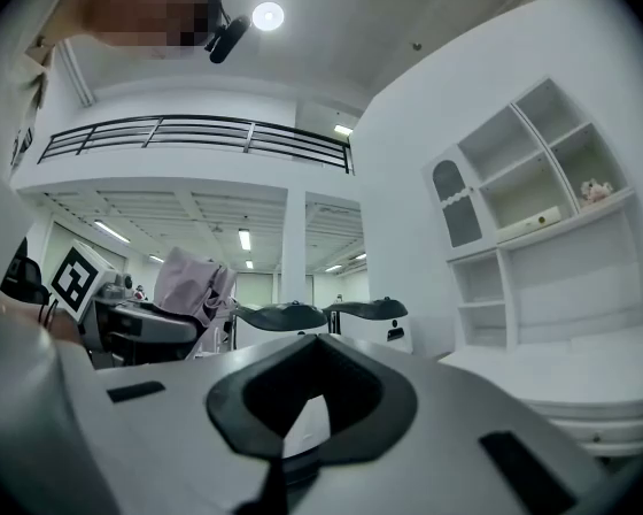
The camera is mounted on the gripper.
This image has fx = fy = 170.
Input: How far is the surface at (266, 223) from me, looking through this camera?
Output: 10.4 ft
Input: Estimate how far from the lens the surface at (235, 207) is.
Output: 8.6 ft
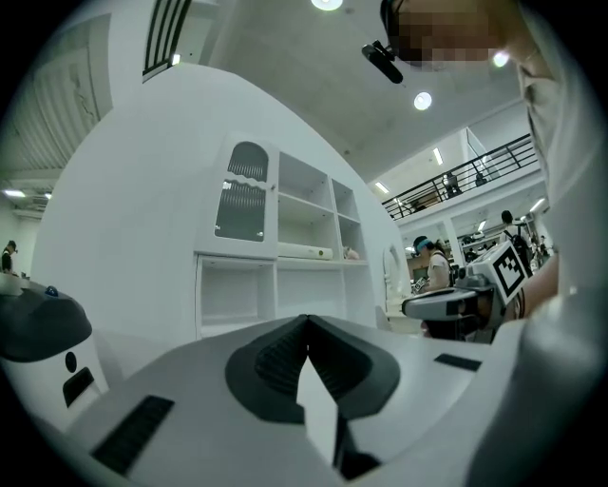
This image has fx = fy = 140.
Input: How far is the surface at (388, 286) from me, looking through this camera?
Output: 4.9 ft
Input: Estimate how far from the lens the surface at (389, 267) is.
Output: 5.3 ft
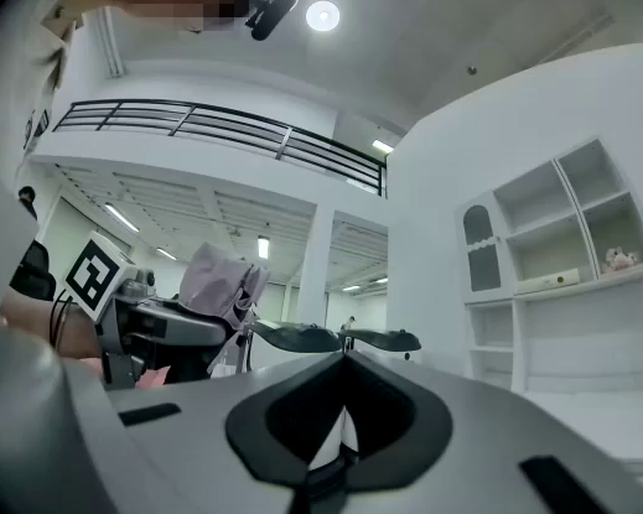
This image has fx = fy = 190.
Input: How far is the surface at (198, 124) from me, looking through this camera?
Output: 6.8 ft
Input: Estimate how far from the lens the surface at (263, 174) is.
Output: 6.5 ft
